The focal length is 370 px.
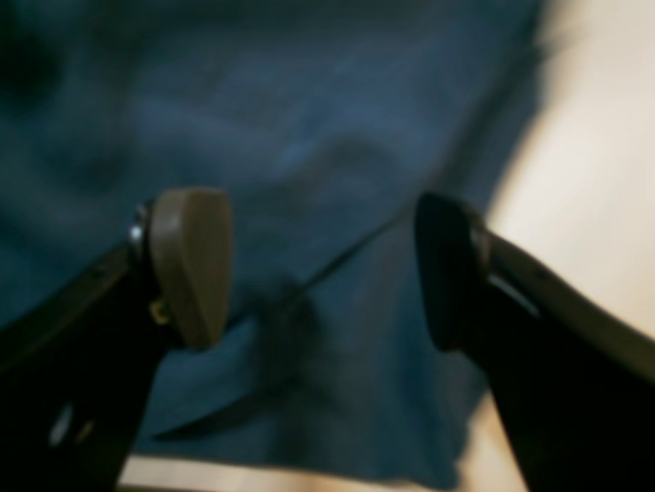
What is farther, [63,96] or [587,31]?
[587,31]

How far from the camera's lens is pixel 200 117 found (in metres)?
0.149

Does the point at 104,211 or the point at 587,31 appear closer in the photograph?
the point at 104,211

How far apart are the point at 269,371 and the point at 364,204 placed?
78 millimetres

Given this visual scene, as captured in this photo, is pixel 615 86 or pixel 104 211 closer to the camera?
pixel 104 211

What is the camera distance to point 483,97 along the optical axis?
0.563 feet

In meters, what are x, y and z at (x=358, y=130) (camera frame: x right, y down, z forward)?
(0.013, -0.049, 0.160)

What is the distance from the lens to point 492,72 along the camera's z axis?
173 millimetres

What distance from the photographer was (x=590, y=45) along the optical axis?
0.600 ft

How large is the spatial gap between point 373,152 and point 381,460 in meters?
0.132

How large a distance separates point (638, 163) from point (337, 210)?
0.524 feet

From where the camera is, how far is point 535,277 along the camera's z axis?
2.83 inches

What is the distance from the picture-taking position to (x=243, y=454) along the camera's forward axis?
0.147 meters

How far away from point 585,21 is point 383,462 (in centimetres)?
22.7

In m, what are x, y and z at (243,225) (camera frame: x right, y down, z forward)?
(-0.034, -0.008, 0.150)

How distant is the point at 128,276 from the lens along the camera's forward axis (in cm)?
7.4

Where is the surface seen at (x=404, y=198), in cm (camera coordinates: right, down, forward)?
(3.3, -2.0, 16.1)

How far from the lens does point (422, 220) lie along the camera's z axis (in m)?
0.104

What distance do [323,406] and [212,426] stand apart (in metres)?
0.044

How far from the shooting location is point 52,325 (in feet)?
0.197

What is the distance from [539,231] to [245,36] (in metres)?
0.157
